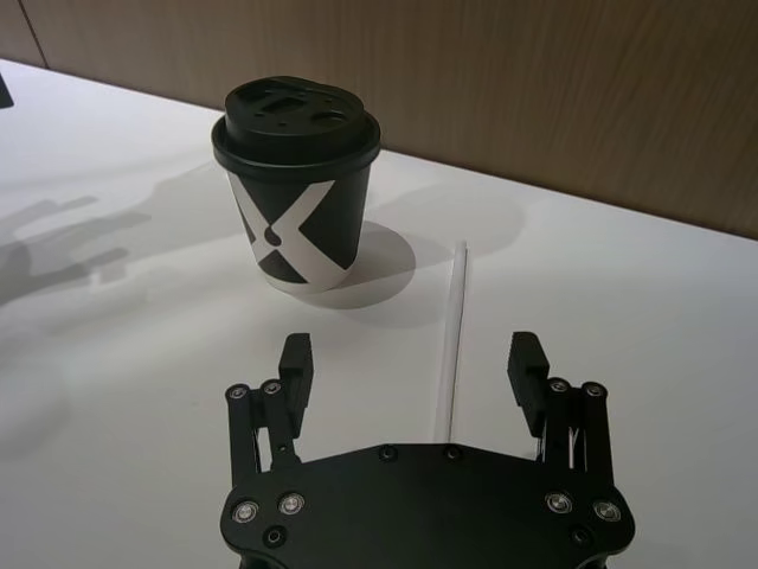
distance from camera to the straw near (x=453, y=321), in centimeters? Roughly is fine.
about 29 cm

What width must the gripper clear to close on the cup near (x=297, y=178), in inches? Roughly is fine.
about 3 in

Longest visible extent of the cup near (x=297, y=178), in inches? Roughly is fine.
about 5 in

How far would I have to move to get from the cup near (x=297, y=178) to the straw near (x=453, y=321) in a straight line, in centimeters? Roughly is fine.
about 13 cm

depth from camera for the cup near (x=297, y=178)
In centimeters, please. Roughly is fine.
about 23 cm

